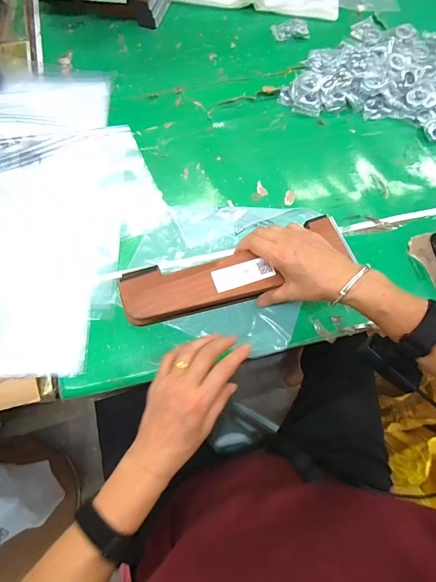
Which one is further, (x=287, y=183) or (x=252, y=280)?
(x=287, y=183)

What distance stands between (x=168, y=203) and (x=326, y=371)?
0.369 meters

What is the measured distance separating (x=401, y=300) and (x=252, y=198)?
0.882 feet

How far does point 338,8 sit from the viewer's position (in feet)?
2.015

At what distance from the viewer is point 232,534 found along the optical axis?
25.6 centimetres

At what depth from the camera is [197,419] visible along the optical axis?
33.7 centimetres

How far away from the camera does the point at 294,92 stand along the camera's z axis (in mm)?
542

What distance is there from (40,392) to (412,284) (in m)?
0.535

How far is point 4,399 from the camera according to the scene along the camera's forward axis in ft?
1.326

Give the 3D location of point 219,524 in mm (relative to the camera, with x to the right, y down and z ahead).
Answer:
(2, 198, 271)

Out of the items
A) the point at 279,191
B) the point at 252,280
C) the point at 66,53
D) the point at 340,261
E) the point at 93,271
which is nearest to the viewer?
the point at 340,261

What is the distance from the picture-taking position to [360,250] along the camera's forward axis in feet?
1.599

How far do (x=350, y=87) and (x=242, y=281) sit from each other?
1.329ft

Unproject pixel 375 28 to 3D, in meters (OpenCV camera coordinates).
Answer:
(0.297, -0.492, 0.601)

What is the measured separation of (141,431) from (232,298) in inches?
7.32

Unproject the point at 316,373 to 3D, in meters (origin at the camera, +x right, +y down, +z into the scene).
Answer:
(0.163, 0.136, 0.529)

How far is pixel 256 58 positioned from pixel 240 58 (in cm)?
2.8

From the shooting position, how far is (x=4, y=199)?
1.564ft

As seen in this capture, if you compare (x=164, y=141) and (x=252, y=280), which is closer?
(x=252, y=280)

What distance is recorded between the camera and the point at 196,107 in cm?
55.0

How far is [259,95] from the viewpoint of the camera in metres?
0.558

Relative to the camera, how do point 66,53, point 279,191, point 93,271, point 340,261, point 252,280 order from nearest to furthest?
1. point 340,261
2. point 252,280
3. point 93,271
4. point 279,191
5. point 66,53

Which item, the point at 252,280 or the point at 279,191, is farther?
the point at 279,191
